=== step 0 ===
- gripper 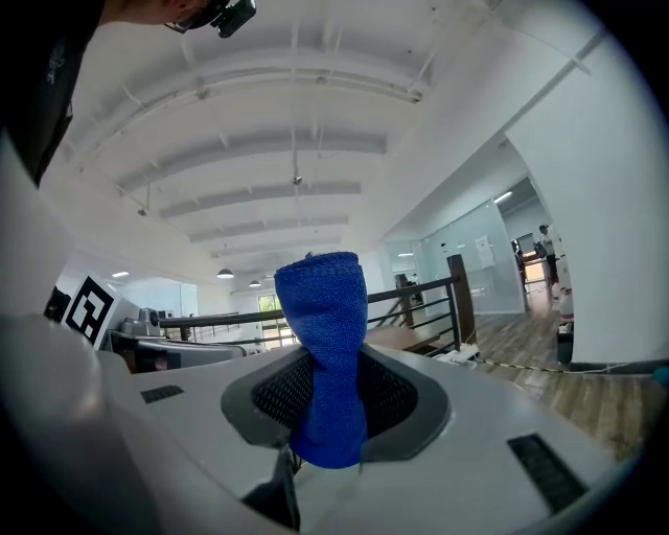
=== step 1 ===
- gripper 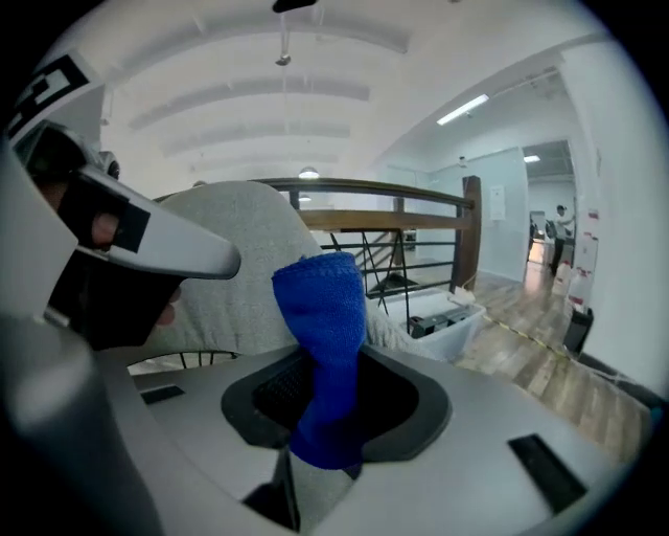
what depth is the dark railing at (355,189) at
Estimated at 0.91 m.

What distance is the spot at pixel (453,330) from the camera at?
Estimated at 0.60 m.

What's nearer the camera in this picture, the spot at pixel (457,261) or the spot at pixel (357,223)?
The spot at pixel (357,223), it seems.

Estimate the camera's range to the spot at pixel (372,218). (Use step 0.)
Close to 3.74 m.

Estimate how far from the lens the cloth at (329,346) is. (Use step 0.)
0.09 m, roughly.

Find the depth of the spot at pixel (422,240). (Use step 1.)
Roughly 3.91 m from the viewpoint.

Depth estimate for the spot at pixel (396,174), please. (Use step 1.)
About 3.54 m from the camera.

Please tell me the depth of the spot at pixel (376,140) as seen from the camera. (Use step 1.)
The camera is 2.58 m from the spot at pixel (376,140).

